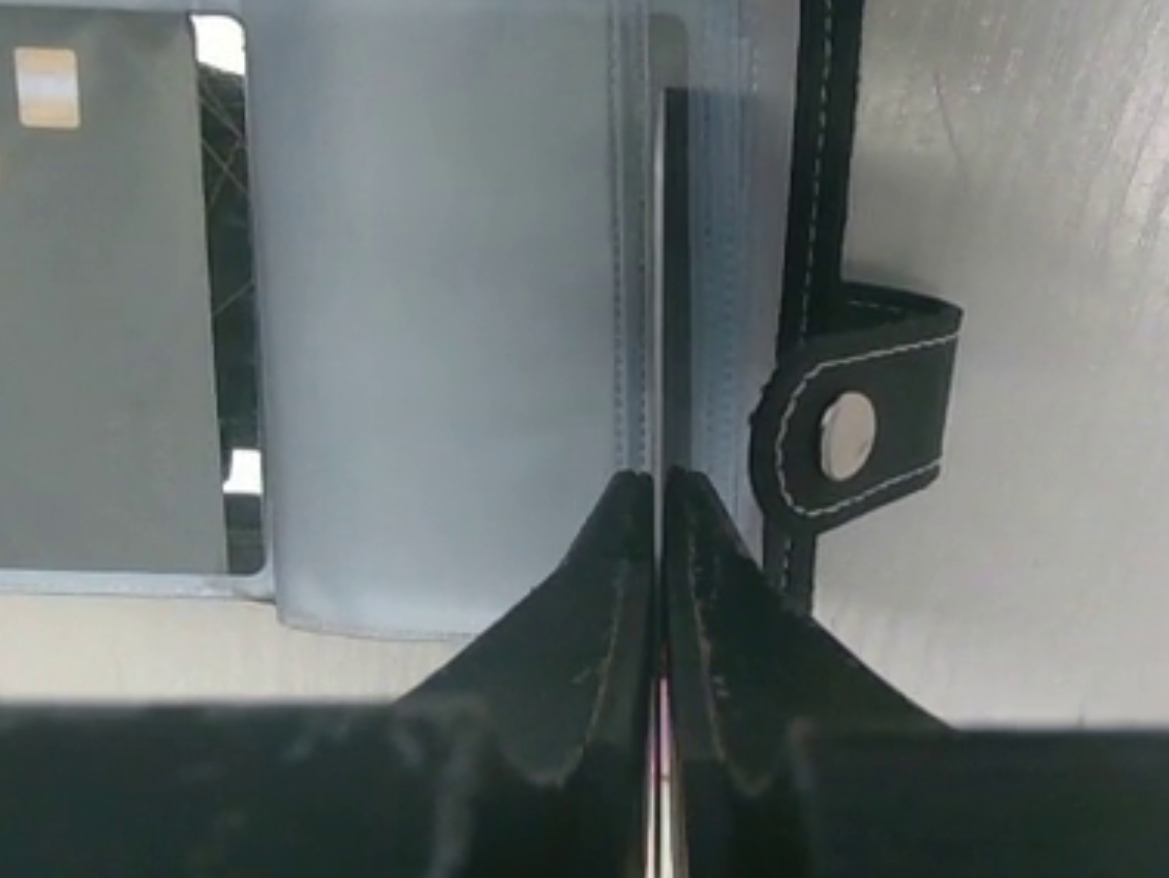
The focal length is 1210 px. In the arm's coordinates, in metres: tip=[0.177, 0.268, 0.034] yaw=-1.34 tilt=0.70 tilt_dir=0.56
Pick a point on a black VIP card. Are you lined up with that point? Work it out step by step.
Black VIP card: pixel (44, 299)
Where the gripper would land if lowered straight down: (710, 445)
Gap right in the image: about -0.096 m
Gap up in the image: about 0.020 m
Image right, in the arm's axes = (cos(yaw), sin(yaw)) = (cos(-1.34), sin(-1.34)) = (0.229, -0.973)
Image up, in the arm's axes = (-sin(yaw), cos(yaw)) = (0.973, 0.229)
Move = gap right * image right + gap up * image up = -0.096 * (0.229, -0.973) + 0.020 * (0.973, 0.229) = (-0.003, 0.098) m
Target = tip + move = (0.177, 0.268) + (-0.003, 0.098) = (0.174, 0.366) m
Length of the move = sqrt((-0.003)^2 + 0.098^2) = 0.098 m
Lined up (within 0.02 m)? 0.098 >= 0.02, so no
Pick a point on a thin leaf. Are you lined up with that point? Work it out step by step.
Thin leaf: pixel (658, 221)
Where the gripper would land if lowered straight down: (710, 445)
Gap right in the image: about -0.003 m
Gap up in the image: about 0.034 m
Image right, in the arm's axes = (cos(yaw), sin(yaw)) = (cos(-1.34), sin(-1.34)) = (0.229, -0.973)
Image up, in the arm's axes = (-sin(yaw), cos(yaw)) = (0.973, 0.229)
Move = gap right * image right + gap up * image up = -0.003 * (0.229, -0.973) + 0.034 * (0.973, 0.229) = (0.032, 0.011) m
Target = tip + move = (0.177, 0.268) + (0.032, 0.011) = (0.209, 0.279) m
Length of the move = sqrt(0.032^2 + 0.011^2) = 0.034 m
Lined up (within 0.02 m)? 0.034 >= 0.02, so no
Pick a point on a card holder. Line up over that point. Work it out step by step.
Card holder: pixel (454, 283)
Where the gripper would land if lowered straight down: (710, 445)
Gap right in the image: about -0.031 m
Gap up in the image: about 0.025 m
Image right, in the arm's axes = (cos(yaw), sin(yaw)) = (cos(-1.34), sin(-1.34)) = (0.229, -0.973)
Image up, in the arm's axes = (-sin(yaw), cos(yaw)) = (0.973, 0.229)
Move = gap right * image right + gap up * image up = -0.031 * (0.229, -0.973) + 0.025 * (0.973, 0.229) = (0.017, 0.036) m
Target = tip + move = (0.177, 0.268) + (0.017, 0.036) = (0.194, 0.304) m
Length of the move = sqrt(0.017^2 + 0.036^2) = 0.040 m
Lined up before the move (within 0.02 m)? 0.040 >= 0.02, so no
